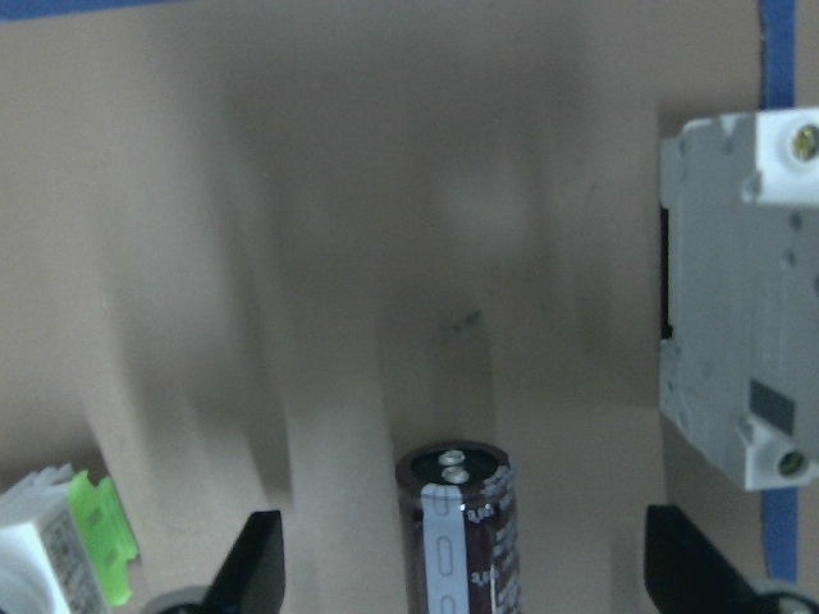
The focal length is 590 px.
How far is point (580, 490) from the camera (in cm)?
16.8
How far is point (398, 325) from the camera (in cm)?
15.6
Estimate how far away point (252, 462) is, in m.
0.161
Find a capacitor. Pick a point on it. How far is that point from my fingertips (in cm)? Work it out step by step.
Where the fingertips would meet: at (458, 521), depth ≈ 16.0 cm
Capacitor: at (456, 485), depth ≈ 13.8 cm
Ahead = object depth - fingertip depth = 13.8 - 16.0 = -2.2 cm
Right of the fingertips ≈ -0.2 cm
Down from the fingertips ≈ -1.7 cm
Total distance = √(ahead² + right² + down²) = √((-2.2)² + (-0.2)² + (-1.7)²) = 2.8 cm
